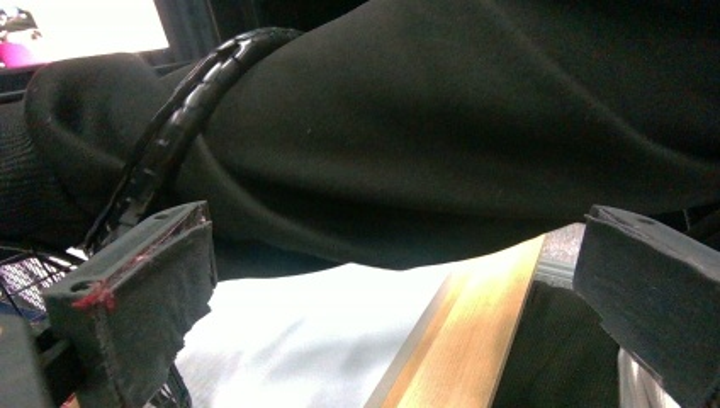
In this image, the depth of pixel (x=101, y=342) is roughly 0.056 m.
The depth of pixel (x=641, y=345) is 0.074 m.
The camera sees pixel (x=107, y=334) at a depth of 0.057 m.
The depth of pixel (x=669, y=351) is 0.068 m.
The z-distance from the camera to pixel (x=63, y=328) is 0.056 m.
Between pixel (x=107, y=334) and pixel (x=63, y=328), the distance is 0.006 m.
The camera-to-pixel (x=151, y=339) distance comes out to 0.069 m.
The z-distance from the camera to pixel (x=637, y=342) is 0.075 m.
